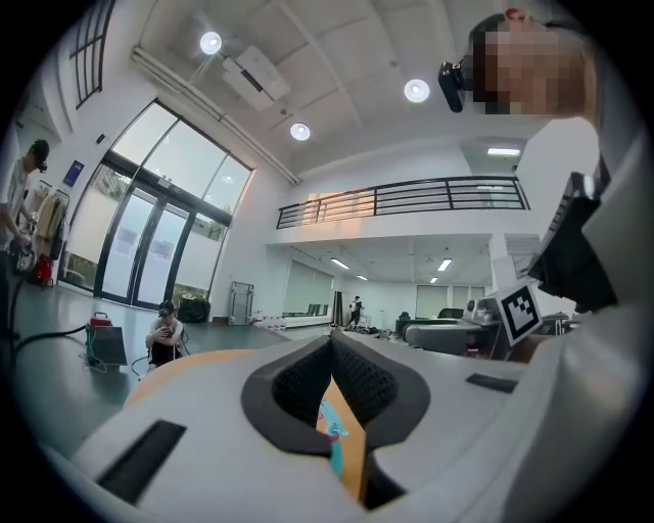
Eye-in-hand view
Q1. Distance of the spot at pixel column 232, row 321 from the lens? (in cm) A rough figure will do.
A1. 321 centimeters

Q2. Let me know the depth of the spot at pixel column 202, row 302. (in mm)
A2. 2700 millimeters

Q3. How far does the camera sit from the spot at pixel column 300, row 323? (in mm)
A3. 5609 millimeters

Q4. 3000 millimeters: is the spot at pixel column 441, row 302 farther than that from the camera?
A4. yes

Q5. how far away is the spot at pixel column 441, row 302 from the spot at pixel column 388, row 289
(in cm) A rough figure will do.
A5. 248 centimeters

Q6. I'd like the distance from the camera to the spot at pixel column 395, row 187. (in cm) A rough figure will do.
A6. 294 centimeters

